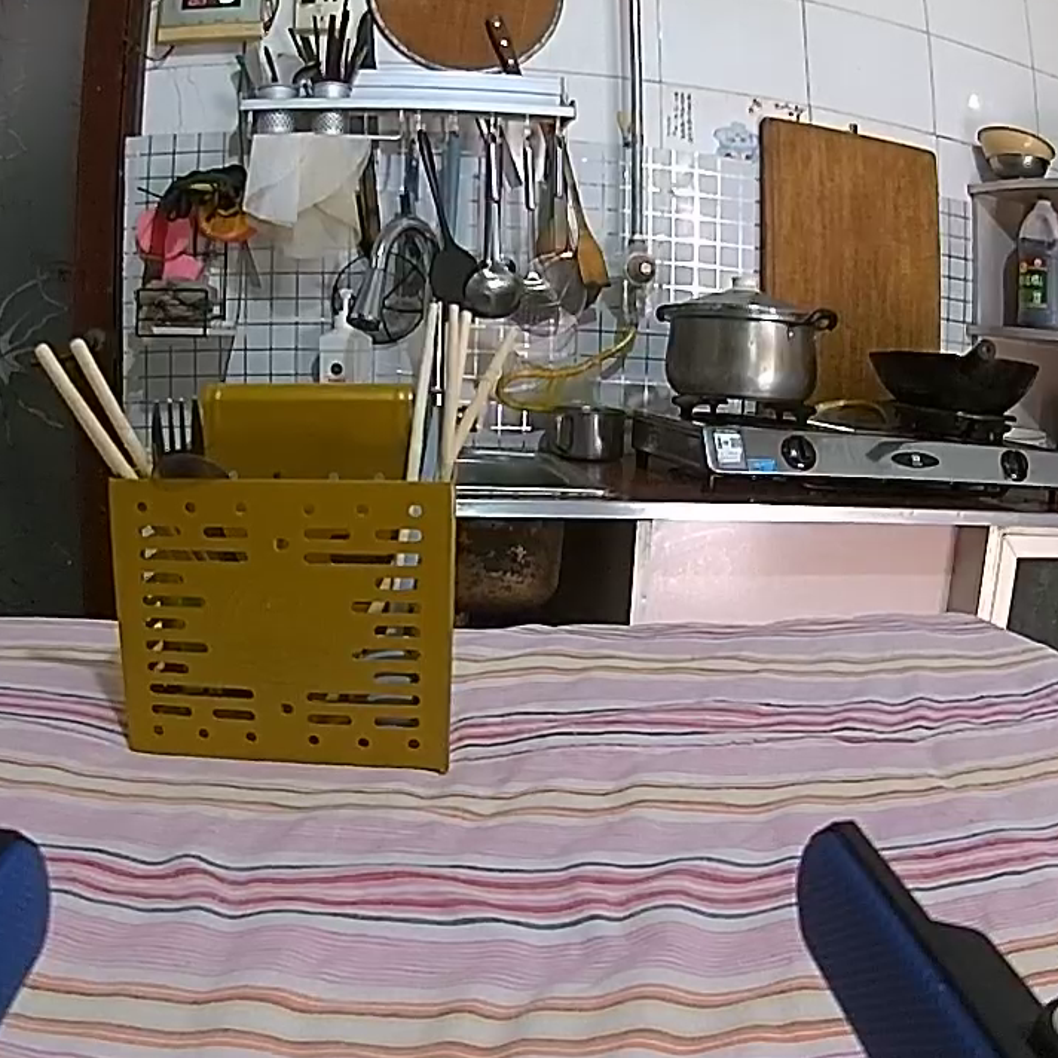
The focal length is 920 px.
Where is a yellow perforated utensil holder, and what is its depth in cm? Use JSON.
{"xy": [286, 615], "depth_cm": 39.7}
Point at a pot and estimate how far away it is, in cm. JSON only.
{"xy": [740, 341], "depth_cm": 128.7}
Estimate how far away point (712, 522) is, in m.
1.187
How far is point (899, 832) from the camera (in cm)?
32.2
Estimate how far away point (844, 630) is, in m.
0.562
